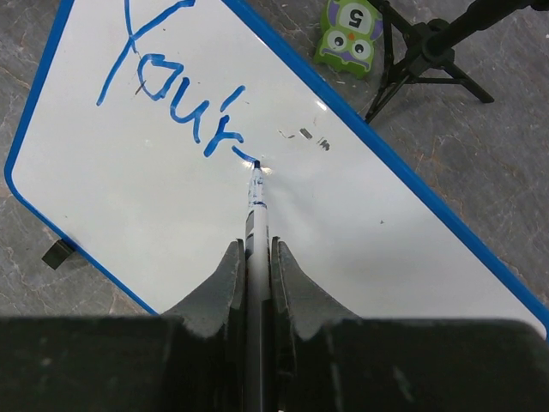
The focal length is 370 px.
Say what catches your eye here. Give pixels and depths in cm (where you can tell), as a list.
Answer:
- whiteboard (160, 227): 23.0 cm
- marker (256, 204)

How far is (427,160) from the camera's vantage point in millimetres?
353

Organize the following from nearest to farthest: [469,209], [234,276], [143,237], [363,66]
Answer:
[234,276]
[143,237]
[363,66]
[469,209]

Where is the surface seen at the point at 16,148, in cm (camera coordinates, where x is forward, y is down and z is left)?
(23.5, -3.7, 16.8)

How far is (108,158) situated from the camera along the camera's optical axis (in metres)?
0.216

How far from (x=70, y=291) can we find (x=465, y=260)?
10.99 inches

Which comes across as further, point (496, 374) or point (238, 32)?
point (238, 32)

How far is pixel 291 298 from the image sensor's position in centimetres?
8.7

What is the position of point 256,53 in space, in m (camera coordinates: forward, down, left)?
(0.163, -0.067, 0.008)

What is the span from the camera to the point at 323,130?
171 mm

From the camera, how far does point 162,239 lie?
23.5cm

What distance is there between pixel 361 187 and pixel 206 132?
8.2cm

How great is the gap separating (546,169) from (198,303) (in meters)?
0.420

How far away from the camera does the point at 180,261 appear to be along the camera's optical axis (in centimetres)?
24.0

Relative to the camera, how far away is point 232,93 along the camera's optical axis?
0.175 meters

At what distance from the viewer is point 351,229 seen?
0.630 ft

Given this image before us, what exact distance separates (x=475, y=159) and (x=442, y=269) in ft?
0.724

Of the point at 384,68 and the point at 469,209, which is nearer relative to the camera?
the point at 384,68
